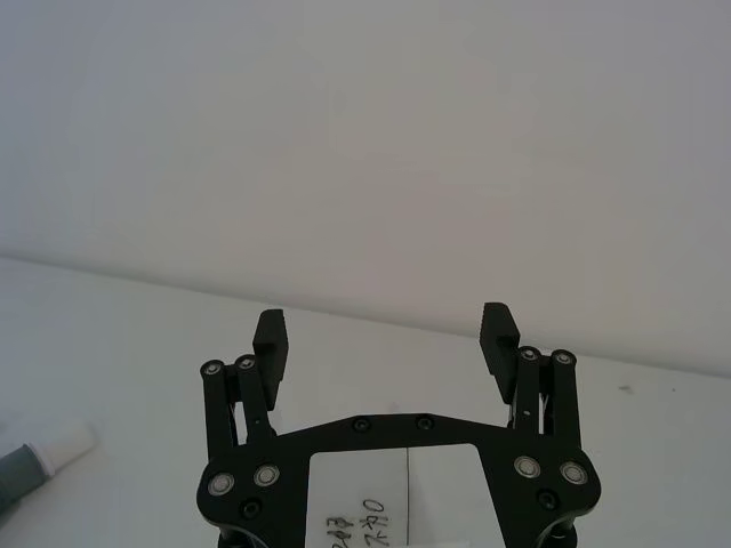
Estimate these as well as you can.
**Question:** does pixel column 470, row 184 exceed 10 in in distance from the camera
**Answer:** Yes

**Question:** For pixel column 611, row 251 and pixel column 657, row 498, whose distance to the camera is larger?
**Answer:** Pixel column 611, row 251

**Question:** Which is at a greater distance from the camera, pixel column 54, row 135 or pixel column 644, row 85?
**Answer:** Pixel column 54, row 135

**Question:** In this picture, how far from the camera is pixel column 131, row 143 (inches)?
**Answer:** 21.0 in

**Question:** What's the as-the-crow-flies distance from pixel column 644, row 85 to pixel column 470, row 184 (inches)?
**Answer:** 6.7 in

